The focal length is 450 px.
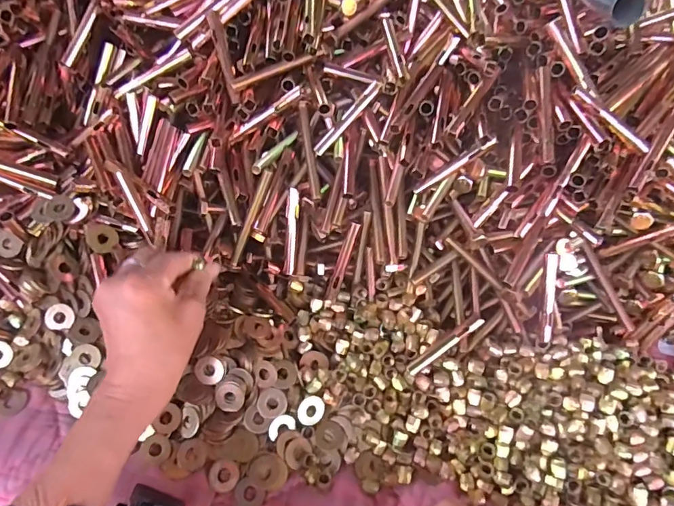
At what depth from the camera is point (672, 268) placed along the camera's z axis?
412mm

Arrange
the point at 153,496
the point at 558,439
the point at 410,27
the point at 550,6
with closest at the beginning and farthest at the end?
the point at 153,496, the point at 558,439, the point at 550,6, the point at 410,27

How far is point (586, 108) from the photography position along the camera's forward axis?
39.1 cm

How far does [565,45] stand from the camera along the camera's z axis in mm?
389

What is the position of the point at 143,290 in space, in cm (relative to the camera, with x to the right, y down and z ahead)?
(-13.5, 2.6, 31.1)

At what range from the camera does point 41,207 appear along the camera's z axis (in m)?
0.403

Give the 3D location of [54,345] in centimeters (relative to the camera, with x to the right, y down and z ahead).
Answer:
(-25.5, 8.3, 40.4)

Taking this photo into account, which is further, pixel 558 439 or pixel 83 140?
pixel 83 140

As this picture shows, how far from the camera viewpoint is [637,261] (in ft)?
1.403

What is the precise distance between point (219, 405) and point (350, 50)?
0.362 m

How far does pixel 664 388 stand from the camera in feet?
1.369

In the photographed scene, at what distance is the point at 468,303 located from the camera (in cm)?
44.8

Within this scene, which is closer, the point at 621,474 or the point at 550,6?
the point at 621,474

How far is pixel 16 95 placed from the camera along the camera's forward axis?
1.388 feet

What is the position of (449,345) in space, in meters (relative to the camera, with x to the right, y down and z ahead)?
(0.102, 0.084, 0.406)

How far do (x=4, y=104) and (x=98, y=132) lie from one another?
0.301ft

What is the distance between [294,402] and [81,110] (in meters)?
0.365

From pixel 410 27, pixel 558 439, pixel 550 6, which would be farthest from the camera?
pixel 410 27

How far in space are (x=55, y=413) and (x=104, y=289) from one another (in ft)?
0.517

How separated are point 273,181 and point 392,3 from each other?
0.855ft

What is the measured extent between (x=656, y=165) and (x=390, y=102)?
23.9 centimetres

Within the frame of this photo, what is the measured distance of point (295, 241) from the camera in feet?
1.412

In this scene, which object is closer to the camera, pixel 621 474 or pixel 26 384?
pixel 621 474
